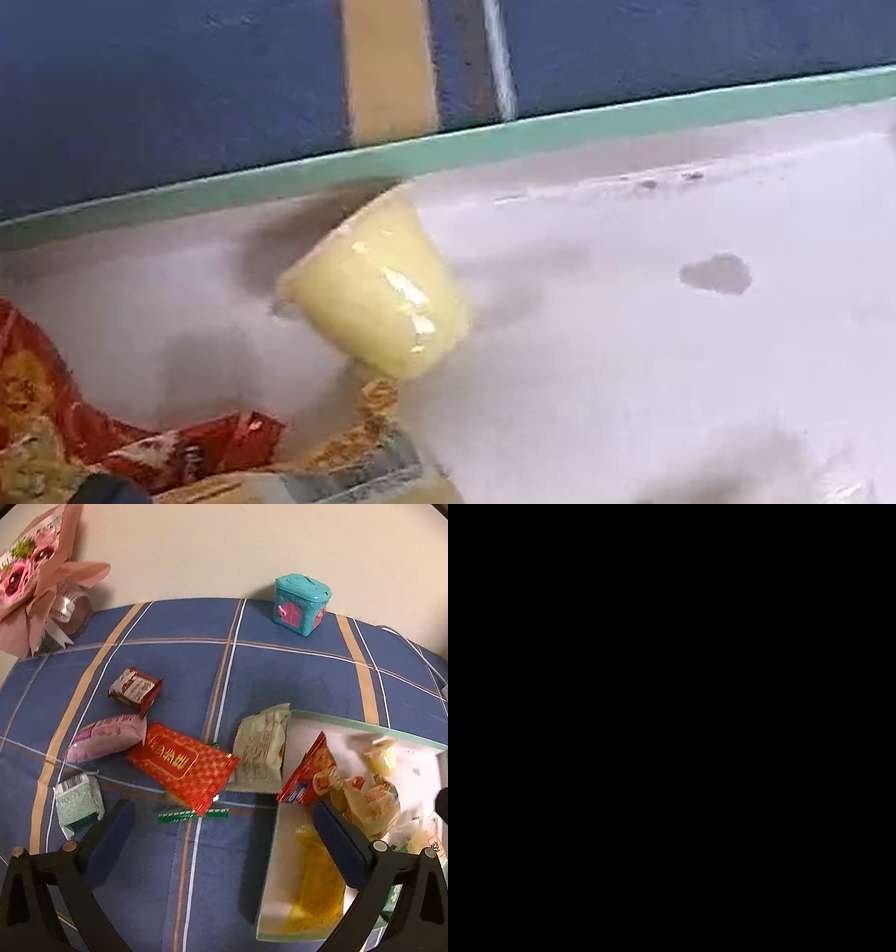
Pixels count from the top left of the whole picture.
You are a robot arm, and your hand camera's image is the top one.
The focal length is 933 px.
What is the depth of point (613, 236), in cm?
25.1
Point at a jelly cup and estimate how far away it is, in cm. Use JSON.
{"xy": [377, 303], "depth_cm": 21.7}
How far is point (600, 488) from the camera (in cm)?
22.2
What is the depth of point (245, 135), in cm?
27.5
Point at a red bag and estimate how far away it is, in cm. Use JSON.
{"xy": [21, 447], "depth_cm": 18.8}
